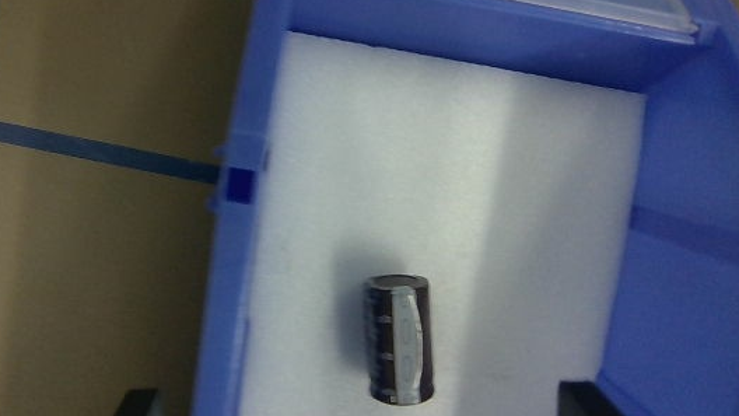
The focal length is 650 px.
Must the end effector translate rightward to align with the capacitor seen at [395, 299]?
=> Yes.
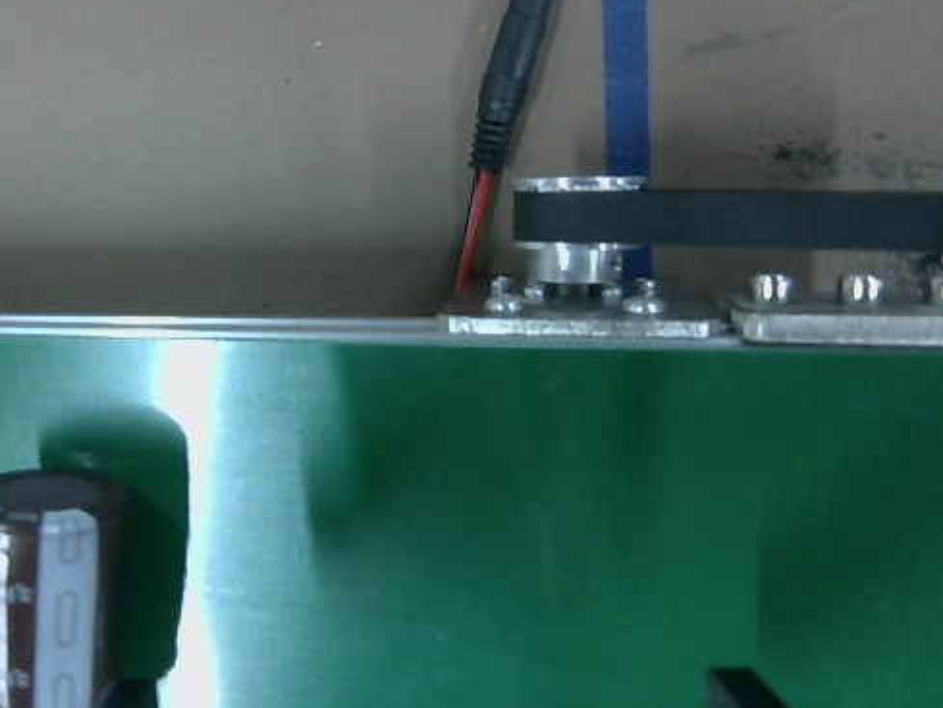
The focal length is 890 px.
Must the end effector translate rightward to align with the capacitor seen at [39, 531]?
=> No.
